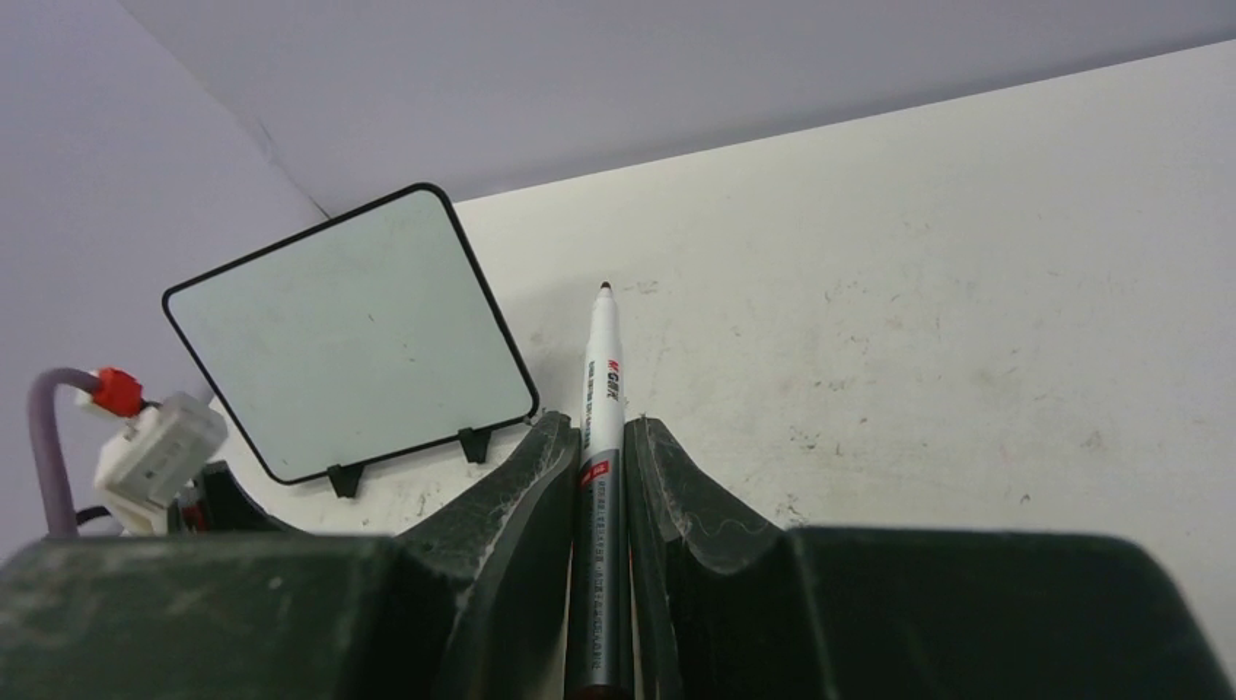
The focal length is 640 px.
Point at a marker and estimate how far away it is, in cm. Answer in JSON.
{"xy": [598, 613], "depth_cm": 9.5}
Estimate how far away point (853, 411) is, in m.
0.449
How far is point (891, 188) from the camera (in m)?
0.570
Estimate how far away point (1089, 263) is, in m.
0.448
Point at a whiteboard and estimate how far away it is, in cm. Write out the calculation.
Position in the image: (346, 334)
Edge pixels: (300, 233), (394, 454)
Span in pixels = sqrt((394 - 300)**2 + (454 - 233)**2) = 240 px
Actual span ~ 20.8 cm
Depth = focal length * actual span / span in pixels = 640 * 20.8 / 240 = 55.5 cm
